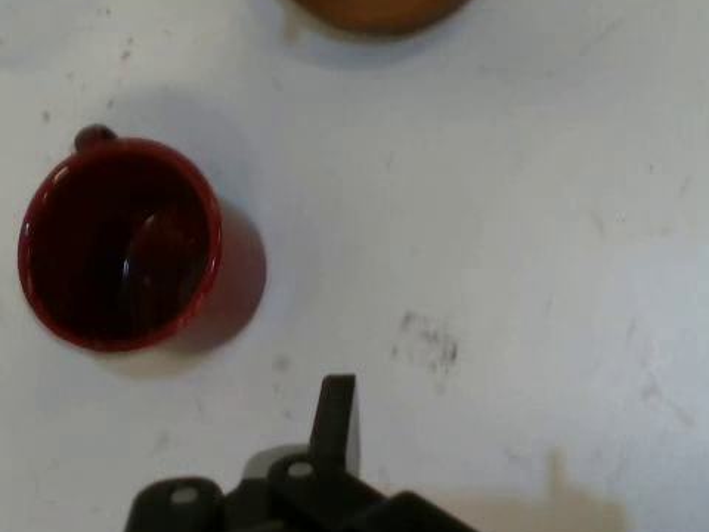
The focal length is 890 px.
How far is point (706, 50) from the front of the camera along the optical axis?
454 millimetres

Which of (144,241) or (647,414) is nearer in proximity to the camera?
(647,414)

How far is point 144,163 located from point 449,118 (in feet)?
0.53

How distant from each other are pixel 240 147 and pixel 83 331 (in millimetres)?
139

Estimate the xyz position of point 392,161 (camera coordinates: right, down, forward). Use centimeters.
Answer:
(2.0, -5.7, 48.2)

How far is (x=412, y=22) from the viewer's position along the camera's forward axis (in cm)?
48.3

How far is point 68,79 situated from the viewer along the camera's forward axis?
0.54 m

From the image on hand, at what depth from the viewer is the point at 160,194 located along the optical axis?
47.8cm

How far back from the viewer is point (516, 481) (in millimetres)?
439

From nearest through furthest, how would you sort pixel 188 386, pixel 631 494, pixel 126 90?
pixel 631 494 < pixel 188 386 < pixel 126 90

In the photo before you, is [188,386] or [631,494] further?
[188,386]

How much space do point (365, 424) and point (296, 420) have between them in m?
0.04

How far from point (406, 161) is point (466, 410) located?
0.444 ft

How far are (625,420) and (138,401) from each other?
0.25 metres

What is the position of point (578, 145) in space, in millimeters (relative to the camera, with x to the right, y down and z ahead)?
(117, -63, 461)

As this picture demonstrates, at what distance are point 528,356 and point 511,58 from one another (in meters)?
0.16

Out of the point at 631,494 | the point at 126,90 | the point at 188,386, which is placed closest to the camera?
the point at 631,494

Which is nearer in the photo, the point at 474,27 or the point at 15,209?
the point at 474,27

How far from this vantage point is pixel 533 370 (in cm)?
44.6

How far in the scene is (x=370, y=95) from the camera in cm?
49.1

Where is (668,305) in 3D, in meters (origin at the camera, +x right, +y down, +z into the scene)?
(0.155, 0.019, 0.437)

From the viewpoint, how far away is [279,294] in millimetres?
482

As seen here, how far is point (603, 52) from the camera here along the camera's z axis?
0.47m
